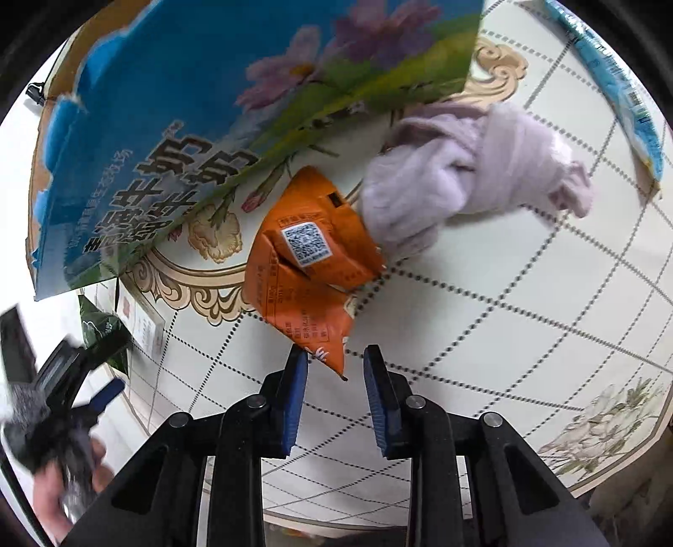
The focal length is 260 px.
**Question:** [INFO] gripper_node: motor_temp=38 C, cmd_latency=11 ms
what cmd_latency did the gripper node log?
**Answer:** 11 ms

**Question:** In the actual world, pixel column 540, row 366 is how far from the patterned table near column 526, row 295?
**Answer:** Close to 0.050 m.

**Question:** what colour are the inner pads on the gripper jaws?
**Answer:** The inner pads are blue.

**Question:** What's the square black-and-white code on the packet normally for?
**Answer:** It's normally scanned with a phone or reader to pull up a link or product info.

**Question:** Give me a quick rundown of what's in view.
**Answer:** A dark two-jaw gripper is reaching over a table with a patterned cover. In front of it are a crumpled orange packet, a bundled pale purple cloth and a big printed carton, with a blue wrapper off at the upper right. Another gripper-like device and part of a hand show at the lower left.

